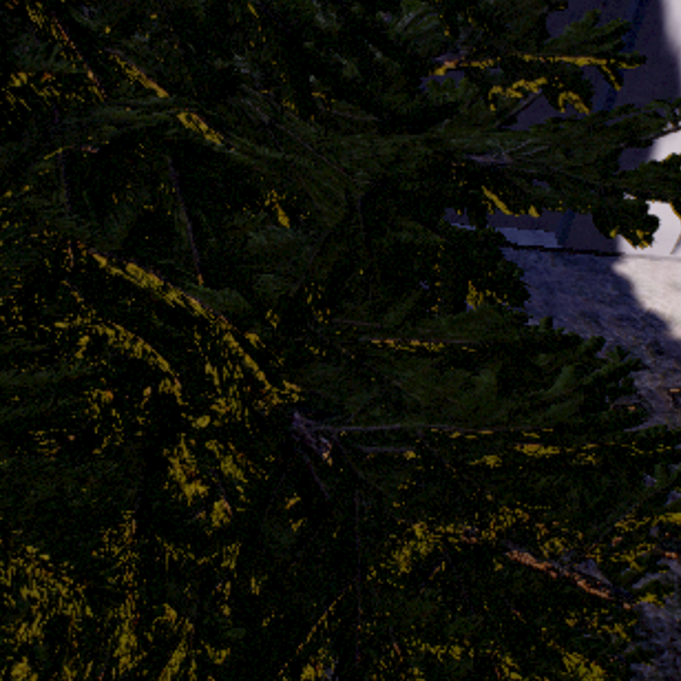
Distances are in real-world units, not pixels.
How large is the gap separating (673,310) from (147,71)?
5.25 meters

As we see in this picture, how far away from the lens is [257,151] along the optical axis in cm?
225

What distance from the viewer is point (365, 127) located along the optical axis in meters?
3.02

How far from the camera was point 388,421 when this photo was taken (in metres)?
1.67

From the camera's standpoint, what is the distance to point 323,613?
1413mm

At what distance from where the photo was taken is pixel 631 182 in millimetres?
2570

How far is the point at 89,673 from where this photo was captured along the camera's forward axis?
2263 mm

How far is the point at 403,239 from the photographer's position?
2.27 m

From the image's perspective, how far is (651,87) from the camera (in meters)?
5.33

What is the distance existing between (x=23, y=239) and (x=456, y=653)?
4.15ft

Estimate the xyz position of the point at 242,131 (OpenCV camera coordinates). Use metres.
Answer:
(-0.34, -0.70, 2.29)

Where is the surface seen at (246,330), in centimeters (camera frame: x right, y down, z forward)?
(-26, -3, 184)

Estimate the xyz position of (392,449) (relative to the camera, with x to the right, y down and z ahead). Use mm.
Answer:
(106, 234, 1615)

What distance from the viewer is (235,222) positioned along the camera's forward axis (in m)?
2.29
